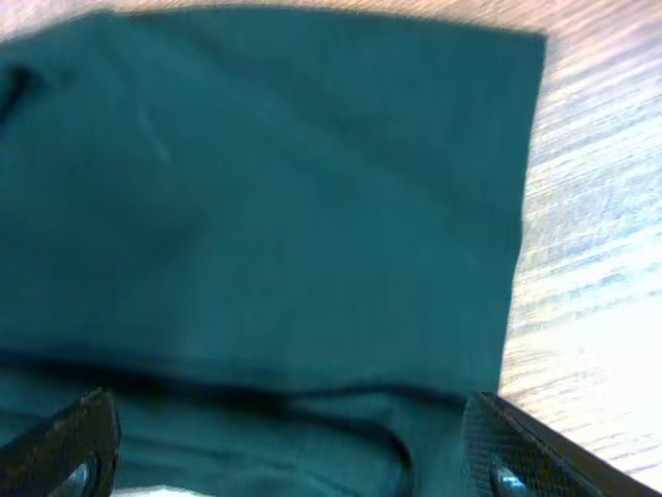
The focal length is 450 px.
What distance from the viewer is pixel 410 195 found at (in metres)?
0.215

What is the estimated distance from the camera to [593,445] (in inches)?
8.50

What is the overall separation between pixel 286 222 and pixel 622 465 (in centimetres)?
19.4

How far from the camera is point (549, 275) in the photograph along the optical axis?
0.688 feet

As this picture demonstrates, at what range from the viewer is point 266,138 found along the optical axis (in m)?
0.222

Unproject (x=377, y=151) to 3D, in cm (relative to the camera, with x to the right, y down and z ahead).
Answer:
(2.2, -4.6, 21.5)

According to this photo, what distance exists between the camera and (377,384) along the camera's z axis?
22.9 cm

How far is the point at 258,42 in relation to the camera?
216 mm

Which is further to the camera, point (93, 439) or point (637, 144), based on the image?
point (637, 144)

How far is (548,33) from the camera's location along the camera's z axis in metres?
0.198

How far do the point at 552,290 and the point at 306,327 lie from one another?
0.384 feet

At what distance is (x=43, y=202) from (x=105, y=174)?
0.045m

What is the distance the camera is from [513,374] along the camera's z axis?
21.8 cm

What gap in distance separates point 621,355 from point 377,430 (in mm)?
118

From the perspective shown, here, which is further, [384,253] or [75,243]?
[75,243]

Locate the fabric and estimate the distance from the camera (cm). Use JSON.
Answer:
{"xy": [208, 207], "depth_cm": 23.1}

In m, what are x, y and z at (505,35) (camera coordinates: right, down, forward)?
(0.076, -0.094, 0.200)

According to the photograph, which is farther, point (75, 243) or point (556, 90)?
point (75, 243)
